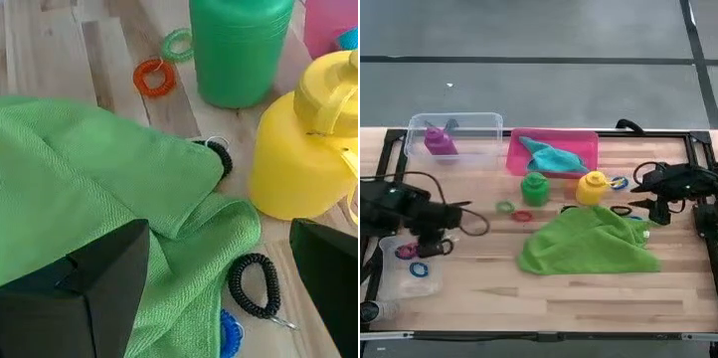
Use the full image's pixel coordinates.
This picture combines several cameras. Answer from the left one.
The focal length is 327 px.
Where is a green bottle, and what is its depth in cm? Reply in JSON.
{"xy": [241, 45], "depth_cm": 25.3}
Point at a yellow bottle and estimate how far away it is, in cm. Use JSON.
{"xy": [328, 134], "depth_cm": 16.5}
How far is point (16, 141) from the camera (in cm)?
29.6
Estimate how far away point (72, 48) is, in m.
0.406
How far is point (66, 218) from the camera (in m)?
0.264
